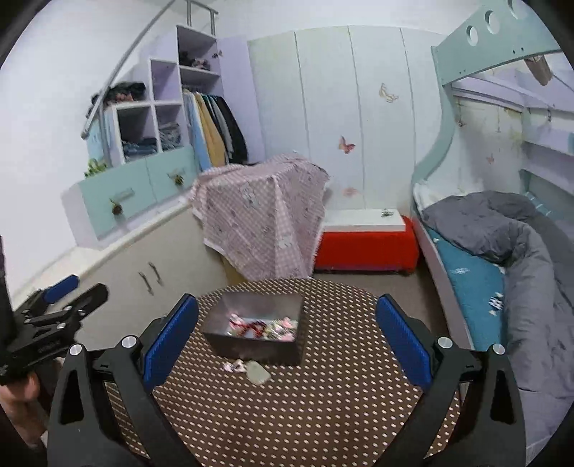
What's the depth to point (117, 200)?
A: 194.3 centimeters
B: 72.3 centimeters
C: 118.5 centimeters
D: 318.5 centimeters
B
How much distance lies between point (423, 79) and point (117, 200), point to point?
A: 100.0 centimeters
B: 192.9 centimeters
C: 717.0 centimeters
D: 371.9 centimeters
B
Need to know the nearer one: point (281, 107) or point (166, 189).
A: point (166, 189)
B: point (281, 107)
A
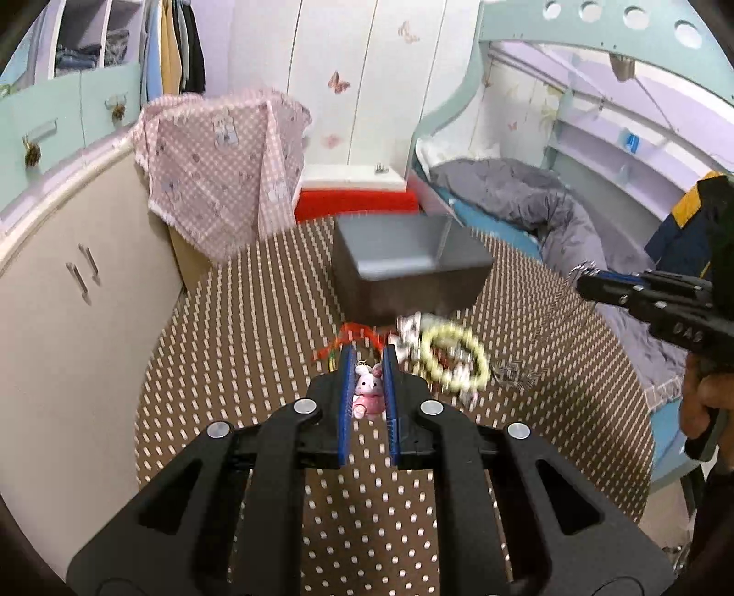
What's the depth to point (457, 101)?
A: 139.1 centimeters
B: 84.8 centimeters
A
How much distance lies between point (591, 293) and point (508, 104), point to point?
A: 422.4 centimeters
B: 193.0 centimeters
B
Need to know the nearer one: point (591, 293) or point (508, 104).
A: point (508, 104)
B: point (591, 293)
B
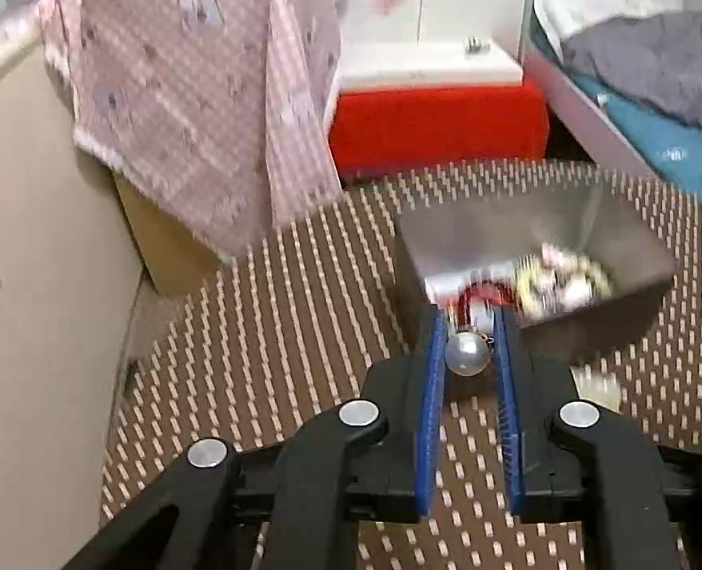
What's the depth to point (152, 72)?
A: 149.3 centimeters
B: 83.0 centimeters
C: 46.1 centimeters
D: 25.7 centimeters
B
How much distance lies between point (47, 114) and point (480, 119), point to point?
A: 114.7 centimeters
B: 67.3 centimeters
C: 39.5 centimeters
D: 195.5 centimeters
A
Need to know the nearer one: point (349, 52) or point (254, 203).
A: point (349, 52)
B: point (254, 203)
B
